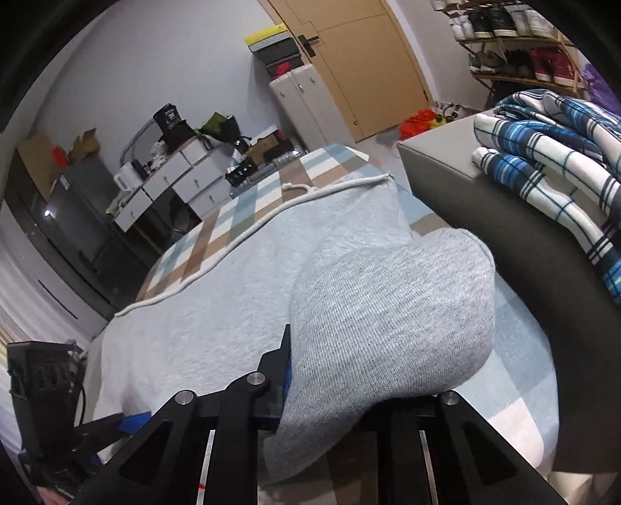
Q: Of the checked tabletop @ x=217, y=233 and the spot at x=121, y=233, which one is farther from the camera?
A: The spot at x=121, y=233
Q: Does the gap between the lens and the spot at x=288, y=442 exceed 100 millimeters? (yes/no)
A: No
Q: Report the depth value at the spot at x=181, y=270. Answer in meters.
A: 0.421 meters
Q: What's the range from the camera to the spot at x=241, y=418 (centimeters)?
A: 5.5 centimeters
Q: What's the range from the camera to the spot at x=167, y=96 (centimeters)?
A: 108.7 centimeters
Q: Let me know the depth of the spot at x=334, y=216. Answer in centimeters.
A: 24.7 centimeters
